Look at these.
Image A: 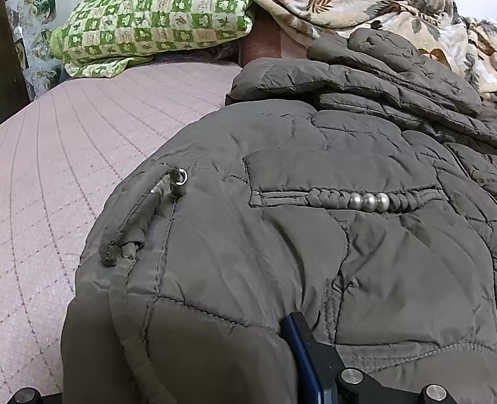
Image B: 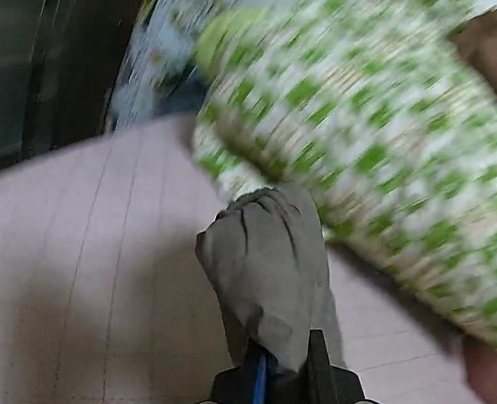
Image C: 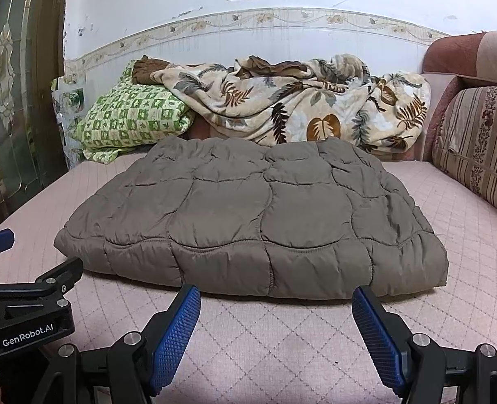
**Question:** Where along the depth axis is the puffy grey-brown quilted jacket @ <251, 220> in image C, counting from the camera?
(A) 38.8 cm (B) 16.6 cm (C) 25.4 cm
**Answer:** (C) 25.4 cm

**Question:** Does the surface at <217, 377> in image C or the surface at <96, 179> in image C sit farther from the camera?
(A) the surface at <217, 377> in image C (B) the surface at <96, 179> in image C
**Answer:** (B) the surface at <96, 179> in image C

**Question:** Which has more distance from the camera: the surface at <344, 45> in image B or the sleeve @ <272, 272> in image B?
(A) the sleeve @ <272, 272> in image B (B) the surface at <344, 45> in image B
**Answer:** (B) the surface at <344, 45> in image B

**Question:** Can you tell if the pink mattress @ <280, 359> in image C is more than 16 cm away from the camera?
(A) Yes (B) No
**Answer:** (A) Yes

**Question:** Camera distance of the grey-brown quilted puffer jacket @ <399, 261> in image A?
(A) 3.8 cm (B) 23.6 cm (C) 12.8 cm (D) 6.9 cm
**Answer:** (C) 12.8 cm

